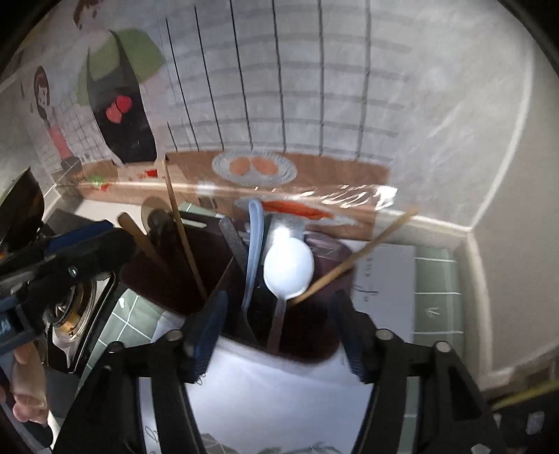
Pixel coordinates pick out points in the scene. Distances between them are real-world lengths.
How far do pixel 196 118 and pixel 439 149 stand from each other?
0.28 metres

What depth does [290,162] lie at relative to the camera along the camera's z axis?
243mm

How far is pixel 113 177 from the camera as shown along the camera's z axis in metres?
0.37

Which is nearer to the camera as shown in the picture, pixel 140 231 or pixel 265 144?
pixel 140 231

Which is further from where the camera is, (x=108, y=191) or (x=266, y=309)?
(x=108, y=191)

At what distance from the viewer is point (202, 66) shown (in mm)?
168

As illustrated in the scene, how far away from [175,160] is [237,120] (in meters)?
0.14

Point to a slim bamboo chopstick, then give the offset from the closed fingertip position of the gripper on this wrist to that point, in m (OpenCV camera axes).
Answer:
(182, 231), offset (-0.093, -0.042, 0.061)

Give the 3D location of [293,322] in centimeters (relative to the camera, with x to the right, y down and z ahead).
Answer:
(1.2, 7.3, 17.6)

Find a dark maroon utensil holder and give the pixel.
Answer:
[307,335]

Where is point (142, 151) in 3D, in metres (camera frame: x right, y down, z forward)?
(-0.231, -0.144, 0.289)

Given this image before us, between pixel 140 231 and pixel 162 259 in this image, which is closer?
pixel 140 231

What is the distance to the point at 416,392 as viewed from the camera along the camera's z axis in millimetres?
147

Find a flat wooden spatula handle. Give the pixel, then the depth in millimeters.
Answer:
[140,238], 168 millimeters

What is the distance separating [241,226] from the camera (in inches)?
7.19

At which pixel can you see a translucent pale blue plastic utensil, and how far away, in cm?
[254,244], 16.1 cm

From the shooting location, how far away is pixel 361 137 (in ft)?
0.63

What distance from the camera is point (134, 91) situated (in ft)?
0.65

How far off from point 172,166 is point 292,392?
34.9 centimetres

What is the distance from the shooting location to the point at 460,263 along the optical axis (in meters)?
0.21

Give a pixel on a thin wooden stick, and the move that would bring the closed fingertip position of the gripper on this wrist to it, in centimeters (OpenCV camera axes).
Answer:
(353, 260), offset (5.1, -2.0, 1.6)

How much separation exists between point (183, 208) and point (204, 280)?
0.17 meters

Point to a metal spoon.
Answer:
(288, 267)
